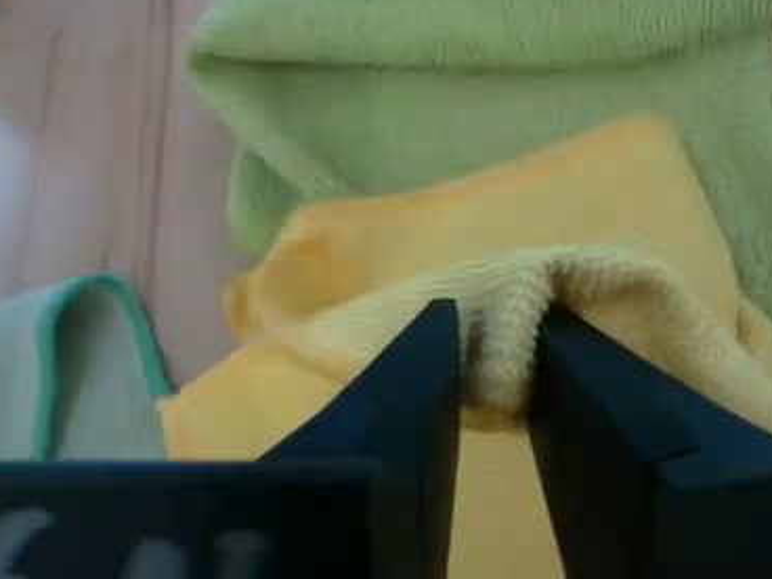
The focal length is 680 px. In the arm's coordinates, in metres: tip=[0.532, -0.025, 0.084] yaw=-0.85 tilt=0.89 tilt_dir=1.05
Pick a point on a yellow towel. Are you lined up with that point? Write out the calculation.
Yellow towel: pixel (510, 317)
Spot straight below the gripper: (484, 327)
Gap right in the image ≈ 0.008 m
Gap up in the image ≈ -0.004 m
Image right, in the arm's axes = (cos(yaw), sin(yaw)) = (cos(-0.85), sin(-0.85)) = (0.660, -0.751)
Image up, in the arm's axes = (-sin(yaw), cos(yaw)) = (0.751, 0.660)
Move = gap right × image right + gap up × image up = 0.008 × (0.660, -0.751) + (-0.004) × (0.751, 0.660) = (0.002, -0.009) m
Target = tip + move = (0.532, -0.025) + (0.002, -0.009) = (0.534, -0.034) m
Length of the move = √(0.002² + (-0.009)²) = 0.009 m
Lined up (within 0.02 m)? 0.009 < 0.02, so yes
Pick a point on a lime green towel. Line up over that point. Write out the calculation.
Lime green towel: pixel (542, 13)
Spot straight below the gripper: (484, 327)
Gap right in the image ≈ 0.005 m
Gap up in the image ≈ 0.114 m
Image right, in the arm's axes = (cos(yaw), sin(yaw)) = (cos(-0.85), sin(-0.85)) = (0.660, -0.751)
Image up, in the arm's axes = (-sin(yaw), cos(yaw)) = (0.751, 0.660)
Move = gap right × image right + gap up × image up = 0.005 × (0.660, -0.751) + 0.114 × (0.751, 0.660) = (0.089, 0.071) m
Target = tip + move = (0.532, -0.025) + (0.089, 0.071) = (0.621, 0.046) m
Length of the move = √(0.089² + 0.071²) = 0.114 m
Already lined up (within 0.02 m)? 0.114 ≥ 0.02, so no
